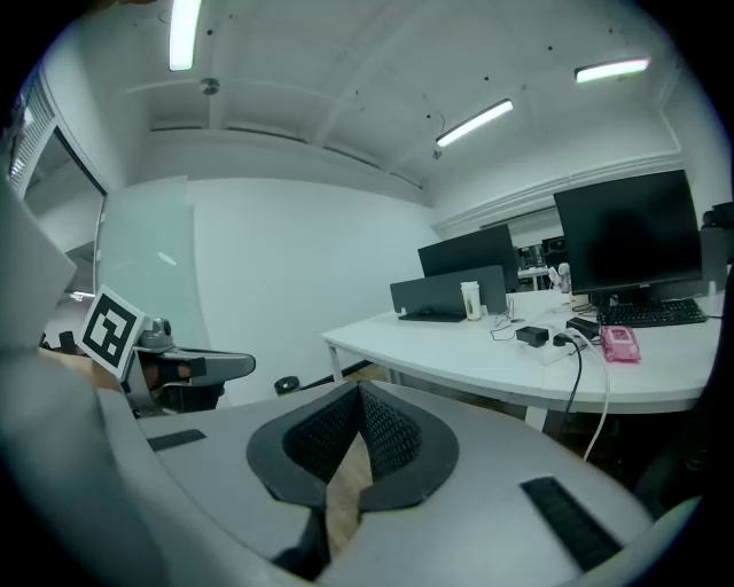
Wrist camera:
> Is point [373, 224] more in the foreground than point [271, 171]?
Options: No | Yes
No
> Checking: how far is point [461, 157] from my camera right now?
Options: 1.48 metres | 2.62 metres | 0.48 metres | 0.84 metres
2.62 metres
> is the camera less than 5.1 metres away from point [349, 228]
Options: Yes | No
Yes
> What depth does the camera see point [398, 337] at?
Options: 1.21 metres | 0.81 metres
0.81 metres
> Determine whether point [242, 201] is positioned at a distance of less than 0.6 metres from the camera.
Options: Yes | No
No
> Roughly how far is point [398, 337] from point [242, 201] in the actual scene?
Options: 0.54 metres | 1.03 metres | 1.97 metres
1.97 metres
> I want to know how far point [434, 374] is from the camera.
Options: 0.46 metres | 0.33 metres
0.46 metres
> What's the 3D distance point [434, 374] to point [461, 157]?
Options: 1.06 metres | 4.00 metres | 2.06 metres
4.00 metres
